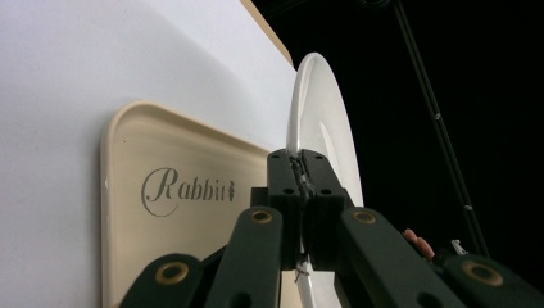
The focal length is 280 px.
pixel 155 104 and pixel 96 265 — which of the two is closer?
pixel 96 265

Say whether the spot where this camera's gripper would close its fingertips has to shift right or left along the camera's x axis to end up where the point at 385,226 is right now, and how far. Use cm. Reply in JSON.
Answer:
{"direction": "right", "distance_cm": 1.8}

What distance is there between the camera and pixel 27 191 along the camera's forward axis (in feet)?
0.37

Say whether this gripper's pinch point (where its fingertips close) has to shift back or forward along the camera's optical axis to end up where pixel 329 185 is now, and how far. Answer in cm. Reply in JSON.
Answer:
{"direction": "back", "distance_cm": 2.3}

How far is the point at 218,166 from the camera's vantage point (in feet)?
0.79

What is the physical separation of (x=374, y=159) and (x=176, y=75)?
111.9cm

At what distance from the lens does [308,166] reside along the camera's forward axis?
0.11 meters

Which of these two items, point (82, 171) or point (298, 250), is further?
point (82, 171)

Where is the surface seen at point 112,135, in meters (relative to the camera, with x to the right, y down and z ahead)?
(-0.080, -0.009, 0.139)

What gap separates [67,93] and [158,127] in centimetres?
5.5

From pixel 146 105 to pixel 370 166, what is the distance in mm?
1167

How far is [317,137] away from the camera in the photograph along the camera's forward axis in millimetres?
230

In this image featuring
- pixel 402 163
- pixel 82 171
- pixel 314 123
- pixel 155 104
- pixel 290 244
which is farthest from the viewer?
pixel 402 163

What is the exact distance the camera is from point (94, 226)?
131 millimetres

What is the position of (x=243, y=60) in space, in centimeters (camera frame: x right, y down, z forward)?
(-3.8, -12.1, 36.1)

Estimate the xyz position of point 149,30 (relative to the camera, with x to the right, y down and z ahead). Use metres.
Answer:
(-0.091, -0.092, 0.205)

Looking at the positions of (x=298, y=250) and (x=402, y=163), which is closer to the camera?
(x=298, y=250)

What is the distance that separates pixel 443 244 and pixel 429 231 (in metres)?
0.07

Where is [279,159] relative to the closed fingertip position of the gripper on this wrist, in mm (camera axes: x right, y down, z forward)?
(-6, -5, 13)

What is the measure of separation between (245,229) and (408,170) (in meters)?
1.23

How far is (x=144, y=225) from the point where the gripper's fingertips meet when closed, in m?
0.10

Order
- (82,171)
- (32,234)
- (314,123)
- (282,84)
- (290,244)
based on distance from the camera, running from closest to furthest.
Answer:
(290,244)
(32,234)
(82,171)
(314,123)
(282,84)

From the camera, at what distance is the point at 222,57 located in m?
0.31

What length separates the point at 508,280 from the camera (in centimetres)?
5.3

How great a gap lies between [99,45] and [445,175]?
1.23 metres

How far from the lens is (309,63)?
19.1cm

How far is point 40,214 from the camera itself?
11.3 centimetres
